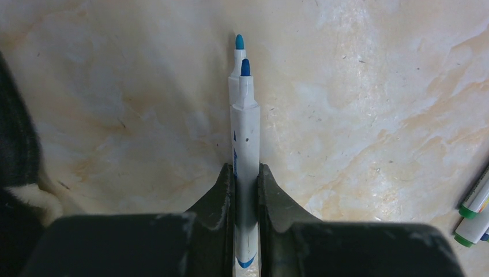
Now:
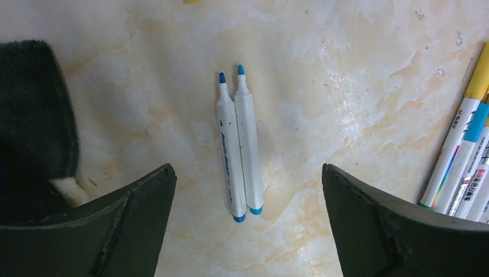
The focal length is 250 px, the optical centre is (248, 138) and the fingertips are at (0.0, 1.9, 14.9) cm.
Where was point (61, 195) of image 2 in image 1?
[22, 205]
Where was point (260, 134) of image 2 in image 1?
[272, 127]
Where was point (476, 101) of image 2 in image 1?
out of view
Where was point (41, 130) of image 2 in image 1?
out of view
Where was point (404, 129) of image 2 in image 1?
[459, 119]
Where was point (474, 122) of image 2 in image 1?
out of view
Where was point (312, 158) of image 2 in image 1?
[336, 156]
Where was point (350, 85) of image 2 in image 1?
[396, 62]
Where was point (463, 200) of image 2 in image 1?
out of view
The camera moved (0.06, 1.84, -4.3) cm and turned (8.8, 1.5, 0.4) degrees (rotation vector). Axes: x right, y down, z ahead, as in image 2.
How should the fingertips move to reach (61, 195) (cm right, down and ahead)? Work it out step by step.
Match in image 1: (22, 205)
Lens distortion: small
Corrected for the turn = (22, 205) rotated by (-8.8, -1.5, -0.4) degrees = (-3, 252)
Shift in x = -3 - 61 = -64 px
Pixels from centre = -3 - 248 = -251 px
Depth = (focal length · move right - pixels from centre · move ahead) / shift = (250 · 0.06 - (-251) · (-4.3)) / (-64) = (15 - 1079.3) / (-64) = -1064.3 / (-64) = 16.6 cm
Right of the camera ≈ -12.6 cm
Down from the camera ≈ 3.8 cm
Offset = (right, down, depth) - fingertips = (-12.6, 3.8, 16.6) - (0.0, 1.9, 14.9) = (-12.6, 1.9, 1.7) cm
Would closing now pinch that exact spot? no
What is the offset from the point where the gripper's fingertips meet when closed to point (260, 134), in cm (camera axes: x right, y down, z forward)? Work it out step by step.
Match in image 1: (272, 127)
Lens distortion: small
Corrected for the turn = (272, 127) rotated by (-8.8, -1.5, -0.4) degrees = (266, 165)
Shift in y = 165 - 134 = 31 px
Pixels from centre = 165 - 138 = 27 px
Depth = (focal length · move down - pixels from centre · move ahead) / shift = (250 · 1.84 - 27 · (-4.3)) / 31 = (460 - (-116.1)) / 31 = 576.1 / 31 = 18.6 cm
Right of the camera = (x - centre x) · depth / focal length = (260 - 248) · 18.6 / 250 = 0.9 cm
Down from the camera = (y - centre y) · depth / focal length = (134 - 138) · 18.6 / 250 = -0.3 cm
Offset = (right, down, depth) - fingertips = (0.9, -0.3, 18.6) - (0.0, 1.9, 14.9) = (0.9, -2.2, 3.7) cm
Would closing now pinch that exact spot? no
